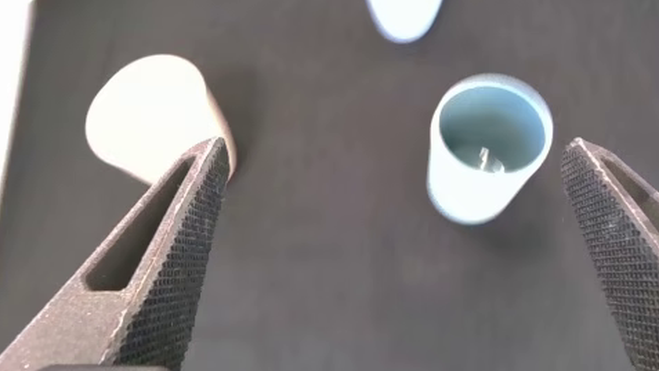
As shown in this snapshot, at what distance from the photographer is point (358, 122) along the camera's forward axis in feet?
1.310

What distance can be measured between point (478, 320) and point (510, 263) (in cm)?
4.9

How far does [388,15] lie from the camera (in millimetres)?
392

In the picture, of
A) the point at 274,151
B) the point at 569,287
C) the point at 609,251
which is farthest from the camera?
the point at 274,151

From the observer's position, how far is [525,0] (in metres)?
0.414

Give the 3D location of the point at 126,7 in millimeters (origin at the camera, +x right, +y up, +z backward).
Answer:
(-226, 198, -503)

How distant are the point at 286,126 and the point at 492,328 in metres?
0.240

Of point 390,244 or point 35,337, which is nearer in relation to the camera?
point 35,337

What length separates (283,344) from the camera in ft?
1.108

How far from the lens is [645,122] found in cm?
35.1

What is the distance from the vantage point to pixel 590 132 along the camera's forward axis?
355 mm

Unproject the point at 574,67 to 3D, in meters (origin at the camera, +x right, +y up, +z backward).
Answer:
(0.217, 0.105, -0.380)

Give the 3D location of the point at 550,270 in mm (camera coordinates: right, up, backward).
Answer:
(165, -63, -324)

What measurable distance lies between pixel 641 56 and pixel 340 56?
10.65 inches

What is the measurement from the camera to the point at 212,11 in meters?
0.479

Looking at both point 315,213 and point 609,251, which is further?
point 315,213

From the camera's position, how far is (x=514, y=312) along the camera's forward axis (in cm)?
31.9

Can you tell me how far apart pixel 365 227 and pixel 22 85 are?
1.307 feet

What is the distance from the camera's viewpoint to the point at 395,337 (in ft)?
1.070

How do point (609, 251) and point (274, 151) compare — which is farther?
point (274, 151)

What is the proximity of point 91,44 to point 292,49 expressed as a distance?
0.738ft

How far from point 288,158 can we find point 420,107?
12.6 cm

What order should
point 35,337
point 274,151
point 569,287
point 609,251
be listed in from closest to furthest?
1. point 35,337
2. point 609,251
3. point 569,287
4. point 274,151
